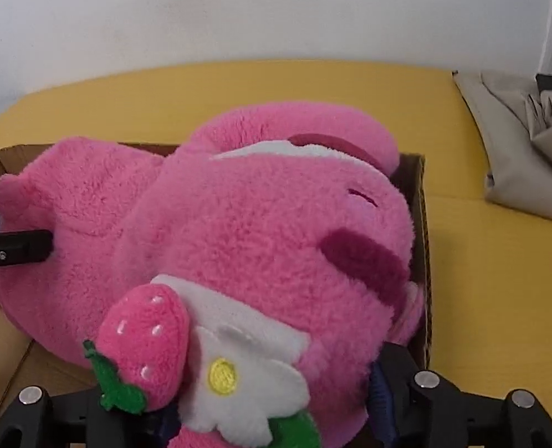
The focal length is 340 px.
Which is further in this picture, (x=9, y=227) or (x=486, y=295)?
(x=486, y=295)

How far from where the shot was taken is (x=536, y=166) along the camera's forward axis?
283 millimetres

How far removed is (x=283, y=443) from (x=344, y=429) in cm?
3.2

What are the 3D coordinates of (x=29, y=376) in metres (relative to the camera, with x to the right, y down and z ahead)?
(-0.187, 0.117, 0.190)

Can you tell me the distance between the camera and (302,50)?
23.68 inches

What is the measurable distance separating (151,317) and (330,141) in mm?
109

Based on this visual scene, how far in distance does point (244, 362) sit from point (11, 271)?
17.9 centimetres

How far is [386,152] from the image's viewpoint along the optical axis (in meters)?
0.159

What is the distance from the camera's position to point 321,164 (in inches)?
4.25

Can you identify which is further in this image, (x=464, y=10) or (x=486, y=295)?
(x=464, y=10)

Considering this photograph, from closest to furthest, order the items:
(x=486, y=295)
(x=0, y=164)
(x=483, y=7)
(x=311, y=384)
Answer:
(x=311, y=384) → (x=486, y=295) → (x=0, y=164) → (x=483, y=7)

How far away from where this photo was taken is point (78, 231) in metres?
0.161

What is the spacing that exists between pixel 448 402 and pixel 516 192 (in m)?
0.300

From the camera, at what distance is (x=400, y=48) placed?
55.8 cm

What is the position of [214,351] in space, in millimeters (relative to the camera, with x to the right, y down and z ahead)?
(-14, 29, 73)

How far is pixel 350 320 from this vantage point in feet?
0.273

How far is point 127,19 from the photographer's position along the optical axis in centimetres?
58.8

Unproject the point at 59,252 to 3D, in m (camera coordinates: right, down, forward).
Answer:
(-0.119, 0.016, 0.160)

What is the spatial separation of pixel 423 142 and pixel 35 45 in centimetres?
93.0

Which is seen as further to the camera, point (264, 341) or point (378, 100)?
point (378, 100)

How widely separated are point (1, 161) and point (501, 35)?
0.842 m

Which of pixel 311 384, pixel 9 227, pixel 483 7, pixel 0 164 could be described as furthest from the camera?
pixel 483 7

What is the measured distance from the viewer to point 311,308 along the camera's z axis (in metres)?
0.081
